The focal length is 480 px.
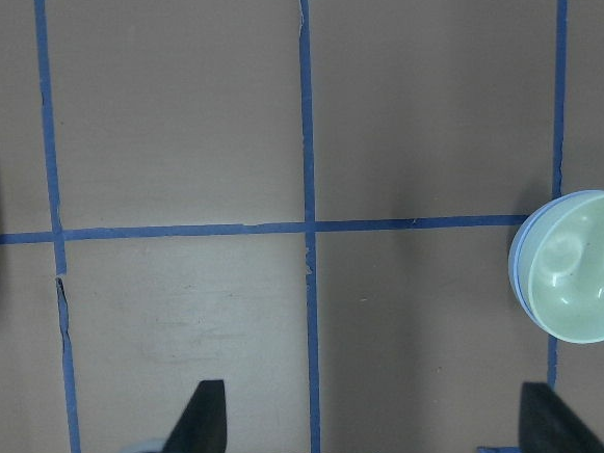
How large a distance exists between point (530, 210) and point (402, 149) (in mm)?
139

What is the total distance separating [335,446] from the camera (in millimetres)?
487

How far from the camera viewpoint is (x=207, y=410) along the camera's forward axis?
0.413ft

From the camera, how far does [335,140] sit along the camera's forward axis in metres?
0.459

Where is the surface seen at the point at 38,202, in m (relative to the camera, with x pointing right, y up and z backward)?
(-0.250, 0.023, -0.467)

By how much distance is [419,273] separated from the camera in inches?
18.49

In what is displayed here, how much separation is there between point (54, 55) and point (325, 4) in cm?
25.5

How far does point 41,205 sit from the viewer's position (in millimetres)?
468

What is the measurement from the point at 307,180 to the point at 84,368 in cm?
28.9

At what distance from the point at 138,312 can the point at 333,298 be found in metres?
0.191

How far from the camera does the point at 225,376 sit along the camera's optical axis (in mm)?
481

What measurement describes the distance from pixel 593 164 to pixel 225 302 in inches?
15.01

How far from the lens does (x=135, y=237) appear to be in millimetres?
469

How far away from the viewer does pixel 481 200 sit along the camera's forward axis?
18.22 inches

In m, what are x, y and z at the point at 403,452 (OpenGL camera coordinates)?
(0.104, -0.232, -0.487)

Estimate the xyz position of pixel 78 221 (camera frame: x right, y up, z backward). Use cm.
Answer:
(-21.4, 0.4, -46.9)

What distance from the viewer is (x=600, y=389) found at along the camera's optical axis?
18.86 inches

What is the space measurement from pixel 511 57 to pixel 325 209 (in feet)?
0.738
